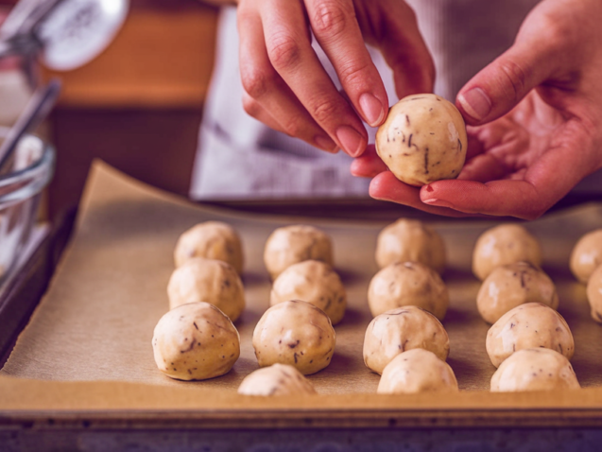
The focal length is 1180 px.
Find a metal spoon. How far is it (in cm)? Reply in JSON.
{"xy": [2, 155], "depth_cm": 56.2}
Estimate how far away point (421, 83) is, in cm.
52.6
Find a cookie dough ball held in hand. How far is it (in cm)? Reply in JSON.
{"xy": [422, 140], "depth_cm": 47.8}
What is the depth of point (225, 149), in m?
0.67
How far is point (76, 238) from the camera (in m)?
0.60
